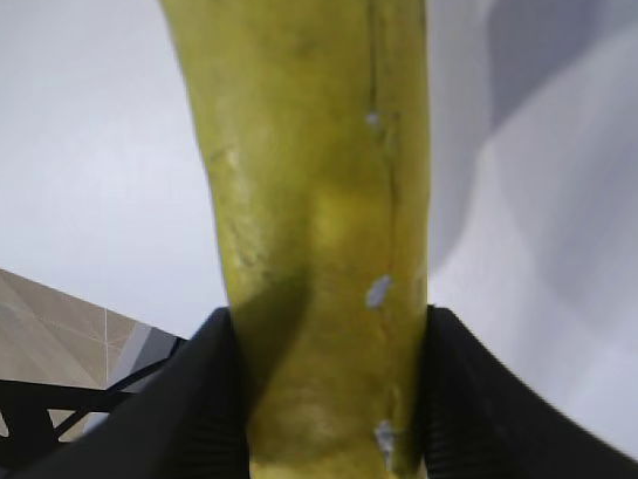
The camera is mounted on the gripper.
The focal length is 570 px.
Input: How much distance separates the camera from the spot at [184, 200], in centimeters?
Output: It's about 18.9 cm away.
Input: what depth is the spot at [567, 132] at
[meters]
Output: Maybe 0.139 m.
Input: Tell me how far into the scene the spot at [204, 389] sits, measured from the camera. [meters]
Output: Its depth is about 0.087 m.
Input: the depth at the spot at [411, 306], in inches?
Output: Roughly 3.9 in from the viewpoint.
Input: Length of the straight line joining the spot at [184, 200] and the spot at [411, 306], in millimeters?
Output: I get 111 mm.
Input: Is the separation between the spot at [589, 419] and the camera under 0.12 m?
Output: No
